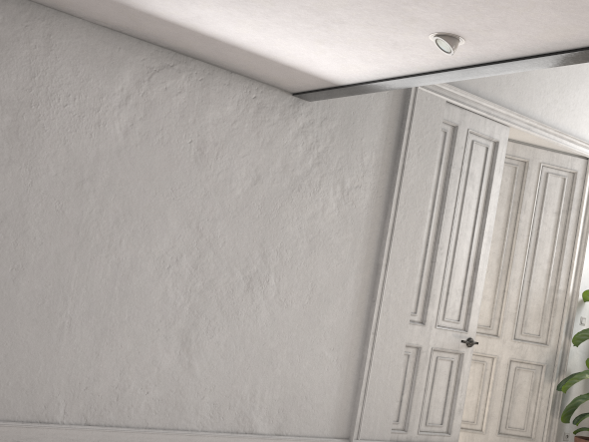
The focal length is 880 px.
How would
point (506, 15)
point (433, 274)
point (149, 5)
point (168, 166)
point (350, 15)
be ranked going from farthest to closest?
point (433, 274)
point (168, 166)
point (149, 5)
point (350, 15)
point (506, 15)

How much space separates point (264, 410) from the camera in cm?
602

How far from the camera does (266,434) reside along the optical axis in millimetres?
6031

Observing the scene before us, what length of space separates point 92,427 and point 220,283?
3.97 feet

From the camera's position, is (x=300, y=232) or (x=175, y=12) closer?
(x=175, y=12)

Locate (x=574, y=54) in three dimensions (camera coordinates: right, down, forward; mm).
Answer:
(1329, -789, 4189)

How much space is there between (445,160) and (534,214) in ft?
4.45

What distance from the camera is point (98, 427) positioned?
17.5 ft

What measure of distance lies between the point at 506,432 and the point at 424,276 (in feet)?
6.16

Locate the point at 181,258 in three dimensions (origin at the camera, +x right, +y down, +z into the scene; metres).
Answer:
(-0.71, 0.24, 5.65)

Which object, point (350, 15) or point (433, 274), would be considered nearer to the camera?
point (350, 15)

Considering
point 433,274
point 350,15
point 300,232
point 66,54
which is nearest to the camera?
point 350,15

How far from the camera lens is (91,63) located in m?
5.30

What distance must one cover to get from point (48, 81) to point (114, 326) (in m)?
1.47

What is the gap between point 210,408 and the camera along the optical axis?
5779mm

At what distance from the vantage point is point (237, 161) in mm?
5867

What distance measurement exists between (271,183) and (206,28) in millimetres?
1349

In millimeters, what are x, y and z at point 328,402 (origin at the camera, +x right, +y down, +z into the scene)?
(244, 1314, 6329)

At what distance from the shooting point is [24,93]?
200 inches

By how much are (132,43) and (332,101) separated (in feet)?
4.95

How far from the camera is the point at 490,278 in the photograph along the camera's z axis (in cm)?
773

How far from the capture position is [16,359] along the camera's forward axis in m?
5.07

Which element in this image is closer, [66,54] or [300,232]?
[66,54]
